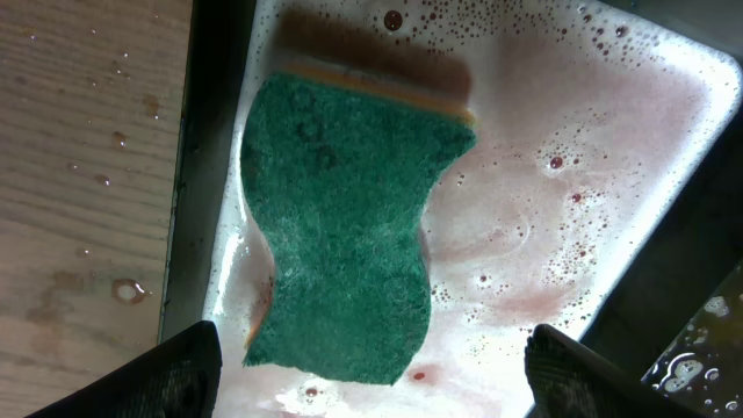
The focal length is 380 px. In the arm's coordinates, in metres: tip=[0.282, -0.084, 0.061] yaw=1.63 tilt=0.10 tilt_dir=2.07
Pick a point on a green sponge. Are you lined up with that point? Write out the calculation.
Green sponge: pixel (350, 152)
Spot straight below the gripper: (359, 251)
Error right in the picture: about -0.003 m
Error up in the picture: about 0.037 m
Picture right, in the arm's axes = (cos(yaw), sin(yaw)) = (cos(1.63), sin(1.63)) = (-0.059, 0.998)
Picture up, in the arm's axes = (-sin(yaw), cos(yaw)) = (-0.998, -0.059)
Move = error right * picture right + error up * picture up = -0.003 * (-0.059, 0.998) + 0.037 * (-0.998, -0.059) = (-0.037, -0.005) m
New position = tip + move = (0.282, -0.084) + (-0.037, -0.005) = (0.245, -0.089) m
Distance to move = sqrt((-0.037)^2 + (-0.005)^2) = 0.037 m
Lined up (within 0.02 m)? 0.037 >= 0.02, so no
